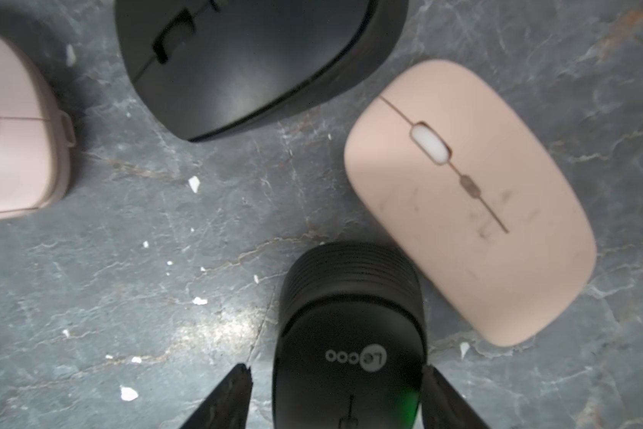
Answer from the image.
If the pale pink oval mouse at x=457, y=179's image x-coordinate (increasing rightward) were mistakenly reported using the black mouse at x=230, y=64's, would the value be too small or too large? too small
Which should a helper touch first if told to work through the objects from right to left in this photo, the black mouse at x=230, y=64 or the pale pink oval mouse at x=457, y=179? the pale pink oval mouse
